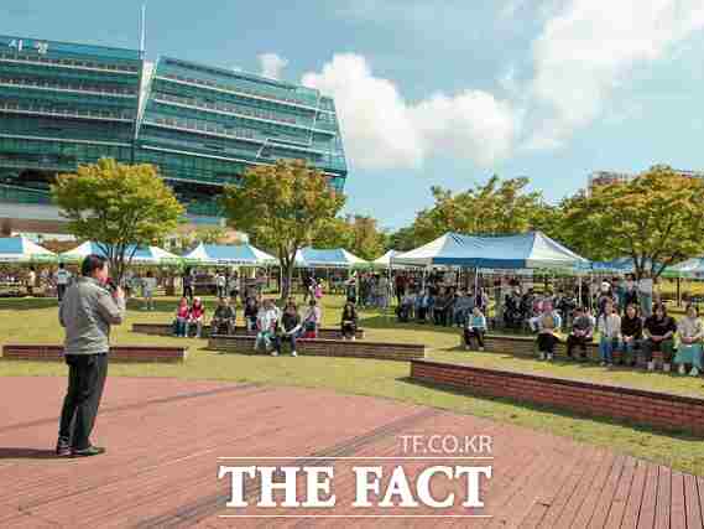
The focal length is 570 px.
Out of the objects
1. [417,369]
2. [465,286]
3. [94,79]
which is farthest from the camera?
[94,79]

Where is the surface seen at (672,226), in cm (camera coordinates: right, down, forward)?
(1383, -165, 2441)

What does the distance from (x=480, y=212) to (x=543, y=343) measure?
22355 mm

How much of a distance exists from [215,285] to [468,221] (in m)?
15.0

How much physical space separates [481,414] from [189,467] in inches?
133

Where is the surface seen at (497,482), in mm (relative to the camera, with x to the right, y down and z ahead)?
(1109, 1653, 4303)

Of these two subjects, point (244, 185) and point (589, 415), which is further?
point (244, 185)

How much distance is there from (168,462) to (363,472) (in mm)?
1611

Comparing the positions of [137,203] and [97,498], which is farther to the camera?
[137,203]

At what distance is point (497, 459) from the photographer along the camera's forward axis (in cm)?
486

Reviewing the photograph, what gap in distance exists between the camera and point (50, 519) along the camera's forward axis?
354cm

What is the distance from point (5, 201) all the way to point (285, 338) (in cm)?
7000

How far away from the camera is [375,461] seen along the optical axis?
4757mm

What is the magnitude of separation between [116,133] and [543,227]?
59.3m

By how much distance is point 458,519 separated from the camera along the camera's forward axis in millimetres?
3658

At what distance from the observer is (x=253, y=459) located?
481 cm

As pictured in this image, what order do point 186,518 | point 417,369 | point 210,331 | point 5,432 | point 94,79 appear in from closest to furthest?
1. point 186,518
2. point 5,432
3. point 417,369
4. point 210,331
5. point 94,79

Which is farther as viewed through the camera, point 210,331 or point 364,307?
point 364,307

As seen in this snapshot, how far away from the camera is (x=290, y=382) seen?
330 inches

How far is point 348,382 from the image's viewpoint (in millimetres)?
8391

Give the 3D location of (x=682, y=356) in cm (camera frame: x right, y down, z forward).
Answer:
(556, 154, 952)

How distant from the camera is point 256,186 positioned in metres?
26.6

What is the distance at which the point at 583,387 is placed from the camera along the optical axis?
664 centimetres
